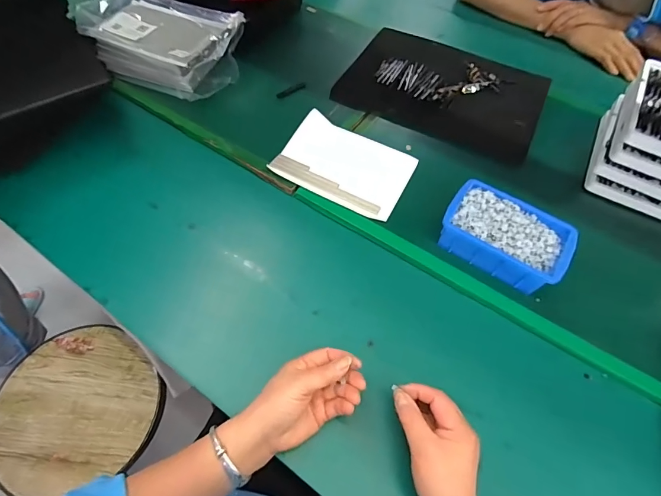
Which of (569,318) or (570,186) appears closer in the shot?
(569,318)

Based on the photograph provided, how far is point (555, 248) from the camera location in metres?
0.48

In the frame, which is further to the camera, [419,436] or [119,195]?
[119,195]

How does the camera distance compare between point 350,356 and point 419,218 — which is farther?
point 419,218

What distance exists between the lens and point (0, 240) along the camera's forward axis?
101.8 cm

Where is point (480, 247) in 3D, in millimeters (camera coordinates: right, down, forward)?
(185, -2, 484)

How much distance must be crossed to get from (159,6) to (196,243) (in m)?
0.50

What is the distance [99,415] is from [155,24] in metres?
0.70

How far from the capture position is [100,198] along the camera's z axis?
53.4cm

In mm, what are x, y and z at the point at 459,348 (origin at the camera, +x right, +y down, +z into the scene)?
(168, 131, 516)

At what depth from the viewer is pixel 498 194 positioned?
1.699 feet

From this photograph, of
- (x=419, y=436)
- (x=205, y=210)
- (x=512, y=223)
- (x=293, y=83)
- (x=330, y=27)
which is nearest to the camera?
(x=419, y=436)

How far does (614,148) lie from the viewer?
0.56m

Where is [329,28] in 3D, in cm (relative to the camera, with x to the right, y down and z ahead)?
(-0.4, -48.7, 82.1)

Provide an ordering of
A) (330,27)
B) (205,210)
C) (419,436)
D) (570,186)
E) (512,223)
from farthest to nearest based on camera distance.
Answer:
(330,27), (570,186), (205,210), (512,223), (419,436)

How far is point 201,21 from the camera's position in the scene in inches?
26.06

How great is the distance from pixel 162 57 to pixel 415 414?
661 mm

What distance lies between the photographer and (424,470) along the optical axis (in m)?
0.35

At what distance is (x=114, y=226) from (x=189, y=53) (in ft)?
1.07

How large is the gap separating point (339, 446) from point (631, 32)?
100.6 cm

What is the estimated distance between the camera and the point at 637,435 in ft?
1.44

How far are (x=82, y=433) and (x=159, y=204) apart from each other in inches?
16.54

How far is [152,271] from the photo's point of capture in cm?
52.0
